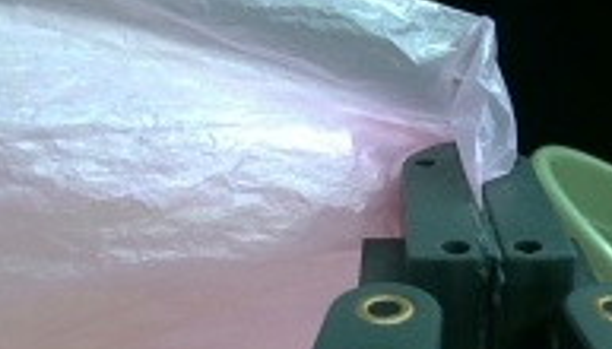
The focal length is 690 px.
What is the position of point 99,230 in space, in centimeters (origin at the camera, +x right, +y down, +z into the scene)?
(-4.2, 1.2, 14.9)

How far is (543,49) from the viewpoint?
1.405 meters

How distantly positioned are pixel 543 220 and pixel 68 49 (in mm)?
117

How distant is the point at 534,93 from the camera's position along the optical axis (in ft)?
4.633

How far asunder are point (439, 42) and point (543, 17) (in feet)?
4.586

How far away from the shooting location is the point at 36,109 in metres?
0.154

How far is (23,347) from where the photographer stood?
14.9 centimetres

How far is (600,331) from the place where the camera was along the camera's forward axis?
0.221ft

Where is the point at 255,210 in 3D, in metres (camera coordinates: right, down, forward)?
(-0.010, 0.008, 0.147)

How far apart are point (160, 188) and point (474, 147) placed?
7.0 centimetres

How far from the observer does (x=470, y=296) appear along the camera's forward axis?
0.080 meters

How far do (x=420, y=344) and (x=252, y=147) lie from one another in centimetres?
8.9

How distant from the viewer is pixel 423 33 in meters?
0.138

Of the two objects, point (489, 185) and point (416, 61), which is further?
point (416, 61)

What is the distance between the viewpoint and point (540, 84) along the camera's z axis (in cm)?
140.5

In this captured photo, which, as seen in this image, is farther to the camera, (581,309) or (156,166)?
(156,166)

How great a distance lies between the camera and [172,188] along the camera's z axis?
0.494ft

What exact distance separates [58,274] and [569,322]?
110 millimetres

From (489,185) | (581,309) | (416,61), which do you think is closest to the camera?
(581,309)

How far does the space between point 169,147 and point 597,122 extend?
1.286m

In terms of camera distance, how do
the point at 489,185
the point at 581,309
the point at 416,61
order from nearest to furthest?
the point at 581,309, the point at 489,185, the point at 416,61

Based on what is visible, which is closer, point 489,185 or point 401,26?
point 489,185

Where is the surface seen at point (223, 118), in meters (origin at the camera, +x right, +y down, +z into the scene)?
(-0.017, -0.012, 0.155)
